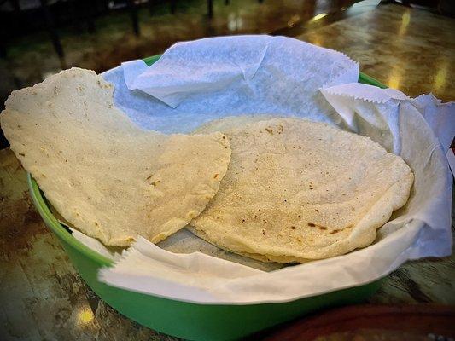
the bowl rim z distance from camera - 37 cm
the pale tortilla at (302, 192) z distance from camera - 44 cm
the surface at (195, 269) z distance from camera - 35 cm
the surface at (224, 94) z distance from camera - 56 cm
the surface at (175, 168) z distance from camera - 44 cm
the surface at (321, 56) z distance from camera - 54 cm
